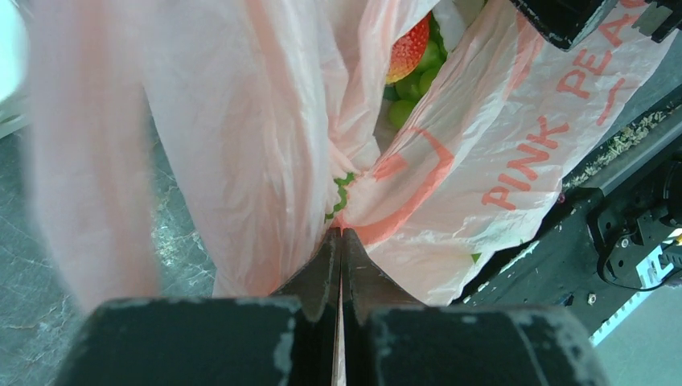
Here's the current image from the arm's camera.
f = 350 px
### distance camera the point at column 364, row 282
Somewhere near 8.9 cm.

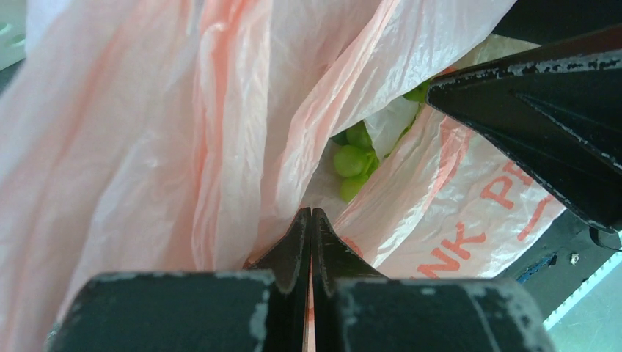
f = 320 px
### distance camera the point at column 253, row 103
Somewhere near 14.7 cm.

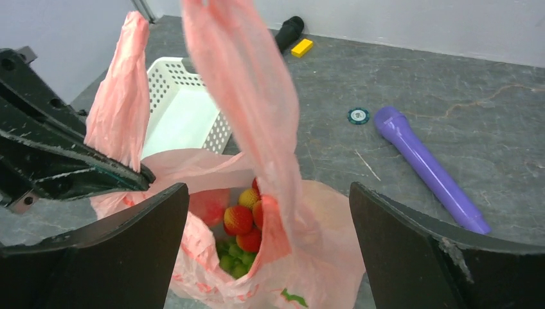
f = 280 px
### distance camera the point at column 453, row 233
Somewhere near 7.9 cm.

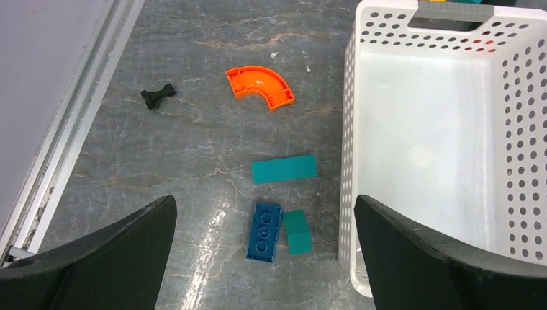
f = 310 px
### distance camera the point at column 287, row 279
Somewhere near 35.4 cm.

